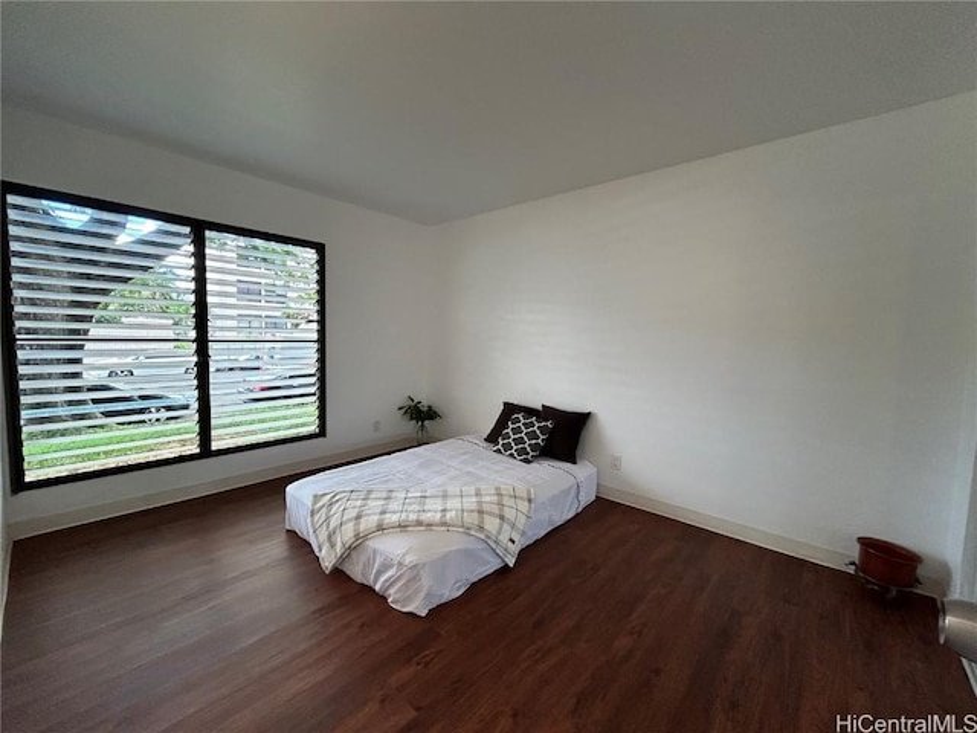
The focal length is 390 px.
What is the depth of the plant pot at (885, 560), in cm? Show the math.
Edge pixels: (857, 556), (919, 569)
True size ≈ 34.0 cm
Size in pixels = √((919 − 857)² + (569 − 556)²) = 63 px
Depth = focal length × true size ÷ size in pixels = 390 × 34.0 ÷ 63 = 210.5 cm
